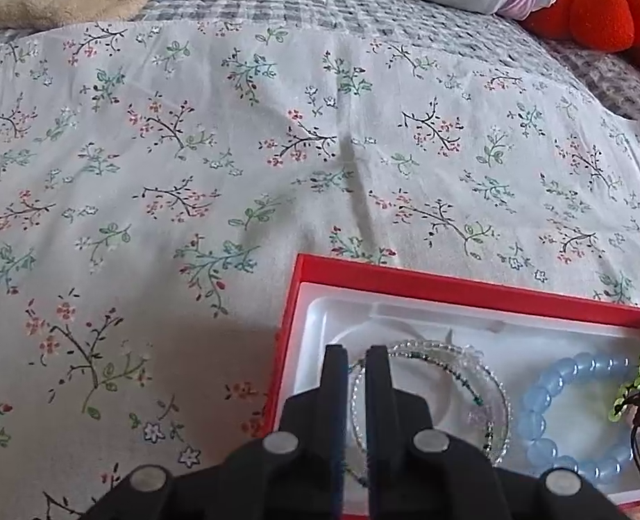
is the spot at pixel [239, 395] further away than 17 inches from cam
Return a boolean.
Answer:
False
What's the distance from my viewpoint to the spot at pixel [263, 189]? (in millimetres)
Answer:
That's 275 millimetres.
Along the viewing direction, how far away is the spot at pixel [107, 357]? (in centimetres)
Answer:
It's roughly 17.4 centimetres from the lens.
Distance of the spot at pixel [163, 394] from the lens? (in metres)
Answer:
The spot at pixel [163, 394] sits about 0.168 metres away.
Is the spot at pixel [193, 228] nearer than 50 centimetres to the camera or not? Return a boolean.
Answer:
True
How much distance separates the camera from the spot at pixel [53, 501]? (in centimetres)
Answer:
The camera is 12.6 centimetres from the spot at pixel [53, 501].
